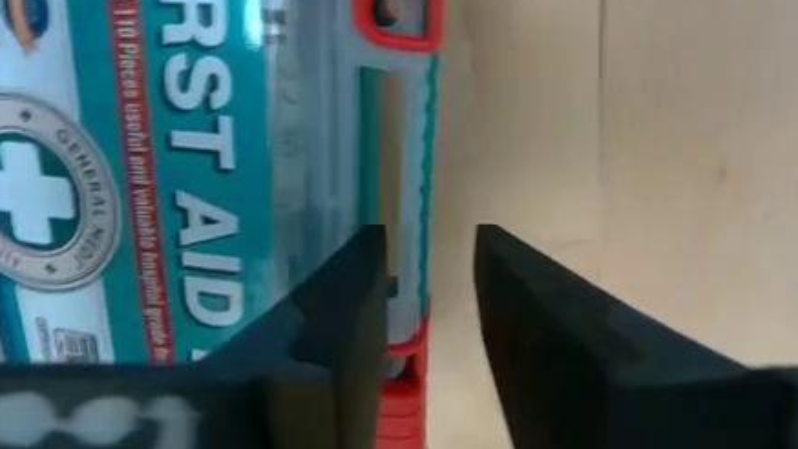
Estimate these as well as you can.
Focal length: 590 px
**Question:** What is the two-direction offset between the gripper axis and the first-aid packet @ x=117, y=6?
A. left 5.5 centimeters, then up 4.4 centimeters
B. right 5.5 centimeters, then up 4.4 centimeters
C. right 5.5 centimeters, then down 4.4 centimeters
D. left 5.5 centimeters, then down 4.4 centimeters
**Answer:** A

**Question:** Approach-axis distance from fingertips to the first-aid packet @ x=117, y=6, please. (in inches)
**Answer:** 0.2 inches.

